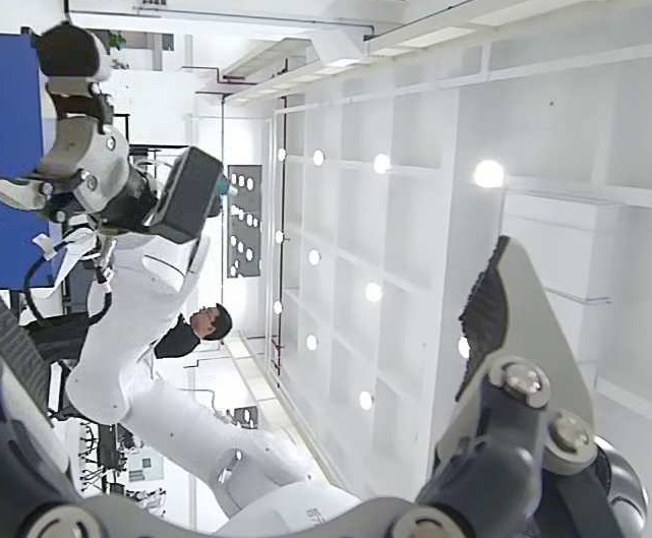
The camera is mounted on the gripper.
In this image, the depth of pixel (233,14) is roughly 686.9 cm.
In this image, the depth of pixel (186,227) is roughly 37.3 cm.
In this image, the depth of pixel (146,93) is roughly 827.1 cm.
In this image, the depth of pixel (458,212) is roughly 750.3 cm.
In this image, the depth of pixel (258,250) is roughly 1016.5 cm.
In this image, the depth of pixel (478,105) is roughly 731.0 cm.
